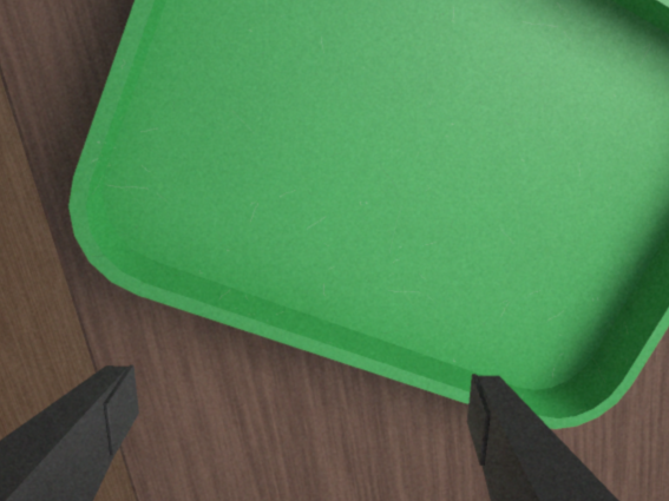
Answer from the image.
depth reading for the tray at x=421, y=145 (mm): 241
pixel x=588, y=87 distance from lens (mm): 242
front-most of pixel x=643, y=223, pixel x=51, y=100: pixel x=51, y=100
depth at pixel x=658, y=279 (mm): 268
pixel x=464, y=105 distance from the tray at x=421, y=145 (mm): 24
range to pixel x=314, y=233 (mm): 247
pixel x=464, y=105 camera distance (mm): 237
